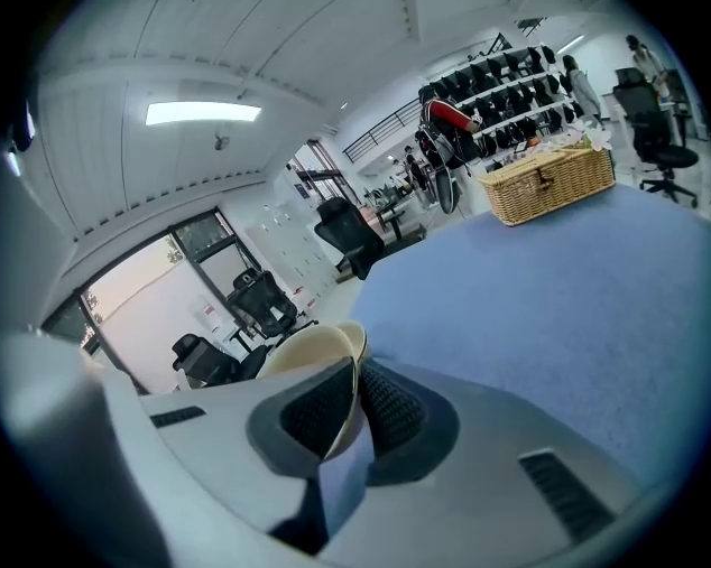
Of the two, the point at (510, 268) and the point at (217, 177), the farther is the point at (217, 177).
Looking through the camera, the point at (228, 268) is about 2.55 m away.
In the real scene, the point at (217, 177) and the point at (461, 295) are separated by 3.75 m, point to point.
The distance from the camera to the point at (461, 295) is 0.23 m.
The point at (314, 294) is at a depth of 2.87 m.
